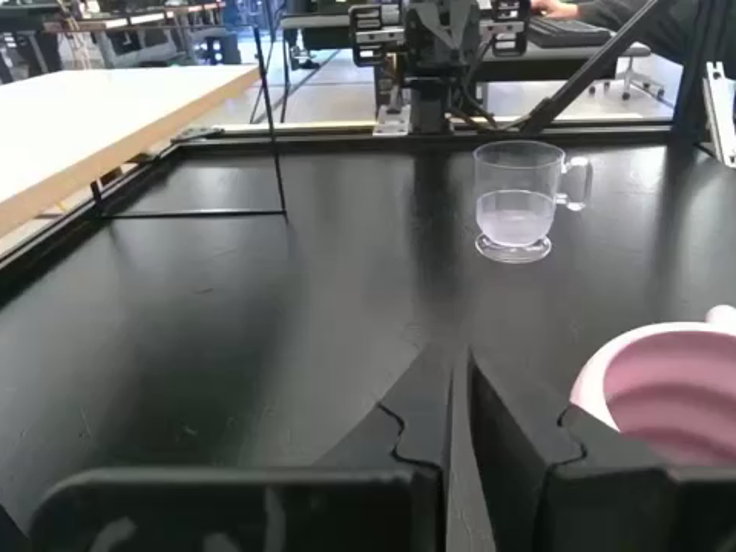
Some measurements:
Prompt: Estimate the camera's range to the spot at (290, 292).
Response: 39.8 centimeters.

Prompt: how about the spot at (463, 405), is it farther than 20 centimeters from the camera
Response: Yep.

Prompt: Length of the straight line joining the spot at (604, 187) and the spot at (469, 155)?
Response: 18.7 centimeters.

Prompt: Camera-wise, the spot at (469, 155) or the spot at (312, 48), which is closer?
Response: The spot at (469, 155).

Prompt: Is it the case that the spot at (253, 336) is closer to the camera than the spot at (604, 187)?
Response: Yep.

Prompt: Could you estimate how far the spot at (687, 295) is from the camera?
Response: 34.3 centimeters.

Prompt: How much distance lies between the spot at (687, 295) and the spot at (463, 405), point to point?
Response: 20.2 centimeters.

